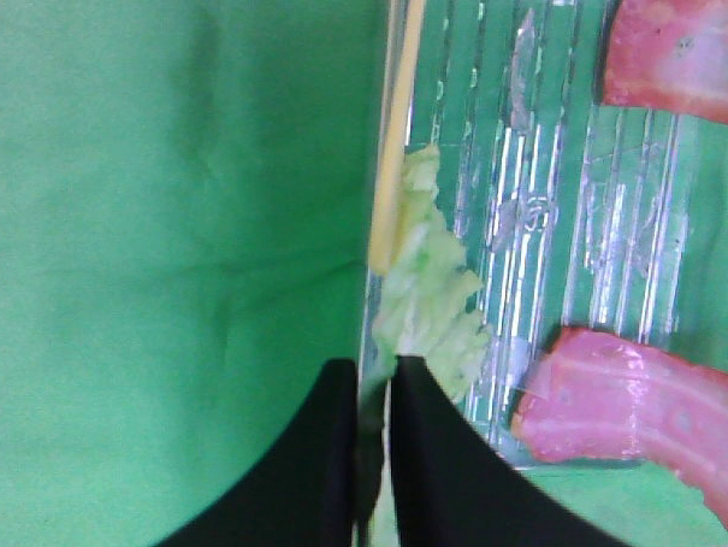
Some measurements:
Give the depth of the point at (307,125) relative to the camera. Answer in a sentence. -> The point at (307,125) lies at roughly 18.3cm from the camera.
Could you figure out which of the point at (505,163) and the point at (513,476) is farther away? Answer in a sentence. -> Measured from the camera, the farther of the point at (505,163) and the point at (513,476) is the point at (505,163).
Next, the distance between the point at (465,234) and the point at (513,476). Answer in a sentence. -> Taking depth into account, the point at (465,234) and the point at (513,476) are 13.0cm apart.
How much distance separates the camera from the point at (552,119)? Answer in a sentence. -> From where the picture was taken, the point at (552,119) is about 19.9cm away.
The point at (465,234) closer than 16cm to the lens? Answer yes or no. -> No
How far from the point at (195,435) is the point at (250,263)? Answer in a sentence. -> The estimated distance from the point at (195,435) to the point at (250,263) is 5.9cm.
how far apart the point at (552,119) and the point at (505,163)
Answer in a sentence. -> Measured in 3D, the distance from the point at (552,119) to the point at (505,163) is 2.2cm.
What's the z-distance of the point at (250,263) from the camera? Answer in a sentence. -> The point at (250,263) appears at a camera distance of 18.8cm.
